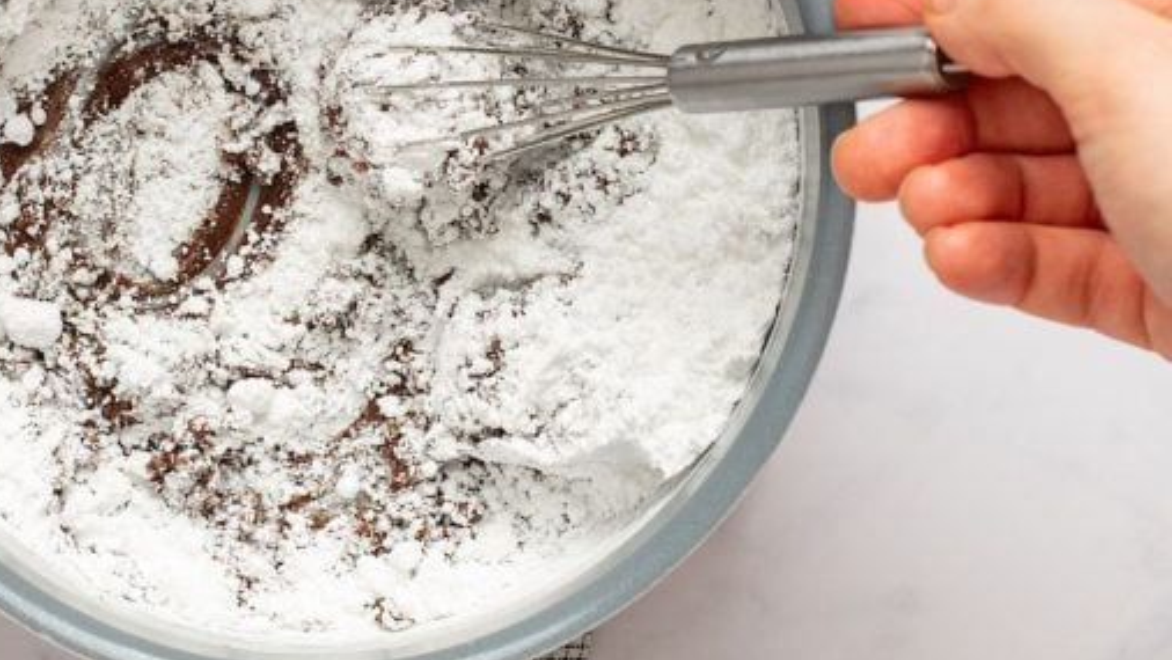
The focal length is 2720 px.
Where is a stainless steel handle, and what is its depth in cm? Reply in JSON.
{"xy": [809, 70], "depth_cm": 50.4}
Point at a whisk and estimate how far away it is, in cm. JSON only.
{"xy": [675, 77], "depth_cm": 51.9}
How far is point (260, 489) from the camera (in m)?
0.61
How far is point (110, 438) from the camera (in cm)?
60.8
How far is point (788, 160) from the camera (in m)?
0.57
